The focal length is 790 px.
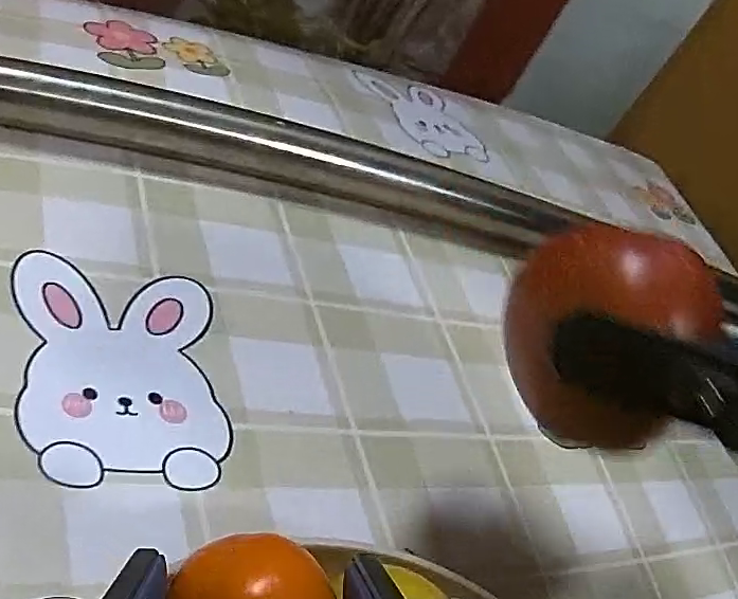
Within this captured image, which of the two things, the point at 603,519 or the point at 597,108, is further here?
the point at 597,108

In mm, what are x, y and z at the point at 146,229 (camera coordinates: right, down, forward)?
(-81, -27, 283)

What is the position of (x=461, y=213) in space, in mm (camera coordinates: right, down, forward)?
(45, -42, 383)

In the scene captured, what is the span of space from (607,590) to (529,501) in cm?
4.7

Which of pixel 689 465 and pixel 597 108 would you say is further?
pixel 597 108

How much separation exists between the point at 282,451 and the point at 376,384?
5.5cm

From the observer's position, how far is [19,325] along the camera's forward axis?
226 mm

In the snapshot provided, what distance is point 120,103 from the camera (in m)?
0.293

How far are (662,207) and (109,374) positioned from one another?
0.499 metres

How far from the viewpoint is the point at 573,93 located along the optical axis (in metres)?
1.115

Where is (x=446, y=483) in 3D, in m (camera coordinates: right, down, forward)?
(0.028, 0.064, 0.272)

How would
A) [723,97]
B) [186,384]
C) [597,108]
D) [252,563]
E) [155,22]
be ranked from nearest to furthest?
[252,563]
[186,384]
[155,22]
[723,97]
[597,108]

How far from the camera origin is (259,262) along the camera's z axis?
30.2 cm

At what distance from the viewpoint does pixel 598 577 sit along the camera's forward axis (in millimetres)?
281

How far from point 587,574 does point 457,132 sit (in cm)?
30.1

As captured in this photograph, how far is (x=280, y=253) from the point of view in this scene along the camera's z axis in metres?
0.312

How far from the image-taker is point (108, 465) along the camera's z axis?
20.9 centimetres

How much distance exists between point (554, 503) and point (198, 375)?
146 mm

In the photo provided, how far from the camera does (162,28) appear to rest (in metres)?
0.410

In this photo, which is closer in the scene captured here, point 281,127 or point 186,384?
point 186,384

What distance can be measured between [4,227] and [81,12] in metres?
0.188

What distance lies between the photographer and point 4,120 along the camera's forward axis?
27.7 centimetres

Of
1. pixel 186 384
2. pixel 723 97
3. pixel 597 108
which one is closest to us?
pixel 186 384
